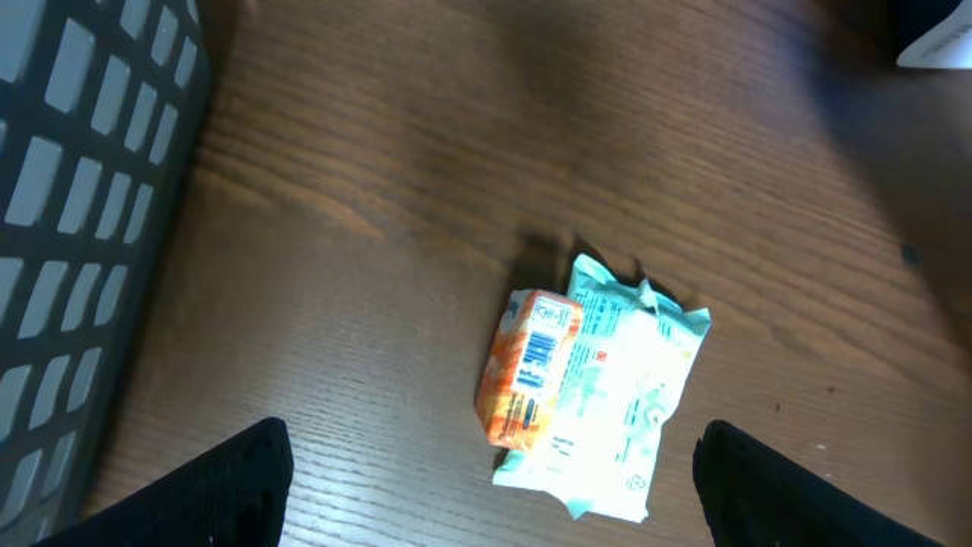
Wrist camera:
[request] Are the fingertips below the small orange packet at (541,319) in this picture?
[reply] Yes.
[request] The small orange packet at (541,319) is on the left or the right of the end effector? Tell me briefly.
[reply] Should be right.
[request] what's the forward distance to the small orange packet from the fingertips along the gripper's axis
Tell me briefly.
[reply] Still 12.8 cm.
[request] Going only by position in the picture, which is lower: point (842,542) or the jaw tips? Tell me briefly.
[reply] Point (842,542) is lower in the picture.
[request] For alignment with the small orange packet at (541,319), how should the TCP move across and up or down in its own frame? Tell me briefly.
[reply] Move 2.5 cm right and 4.9 cm down.
